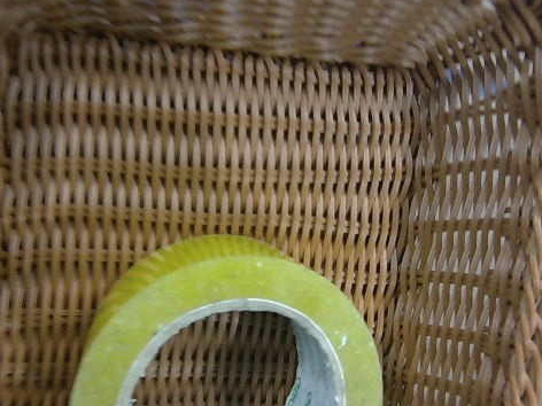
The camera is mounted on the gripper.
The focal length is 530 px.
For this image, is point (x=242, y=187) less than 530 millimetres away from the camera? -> Yes.
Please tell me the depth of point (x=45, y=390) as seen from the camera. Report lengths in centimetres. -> Approx. 22.3 centimetres.
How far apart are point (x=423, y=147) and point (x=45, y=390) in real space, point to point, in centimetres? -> Approx. 19.8 centimetres.
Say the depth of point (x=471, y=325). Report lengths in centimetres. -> Approx. 22.1 centimetres.
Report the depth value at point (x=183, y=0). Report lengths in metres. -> Approx. 0.200 metres.
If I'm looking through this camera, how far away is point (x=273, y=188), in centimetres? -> Approx. 24.1 centimetres.
